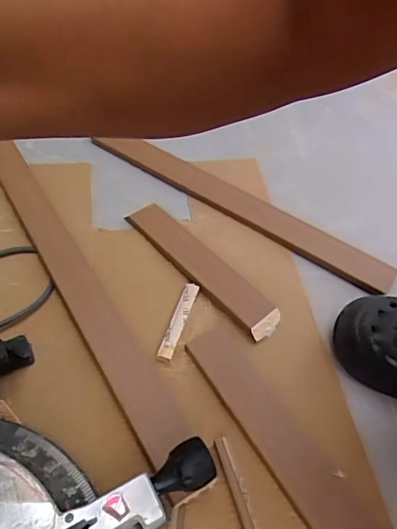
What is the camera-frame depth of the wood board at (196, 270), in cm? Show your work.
Opposite edges: (143, 208), (273, 332)
Actual span across the line of sight ≈ 24.9 cm
Span in pixels = √((273 - 143)² + (332 - 208)²) = 180 px
Focal length ≈ 460 px
Depth = focal length × actual span / span in pixels = 460 × 24.9 / 180 = 63.6 cm
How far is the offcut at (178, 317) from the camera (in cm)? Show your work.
Opposite edges: (193, 283), (162, 360)
Actual span across the line of sight ≈ 10.4 cm
Span in pixels = √((193 - 162)² + (360 - 283)²) = 83 px
Depth = focal length × actual span / span in pixels = 460 × 10.4 / 83 = 57.6 cm
